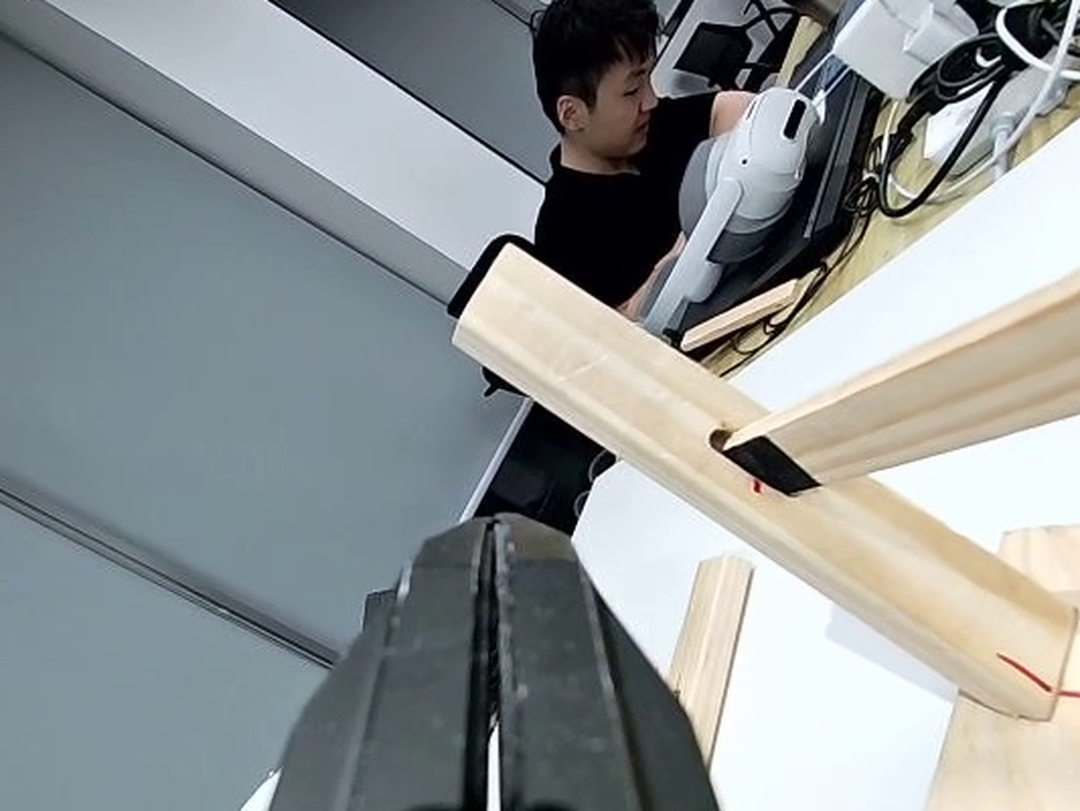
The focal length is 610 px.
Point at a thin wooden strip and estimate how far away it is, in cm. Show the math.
Pixel: (870, 550)
Edge pixels: (477, 283), (1060, 677)
Apparent span = √((1060 − 477)² + (677 − 283)²) = 704 px
Physical span ≈ 21.4 cm
Distance from the camera = focal length × physical span / apparent span = 610 × 21.4 / 704 = 18.5 cm
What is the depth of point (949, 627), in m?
0.18
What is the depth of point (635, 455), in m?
0.20
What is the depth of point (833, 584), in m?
0.19
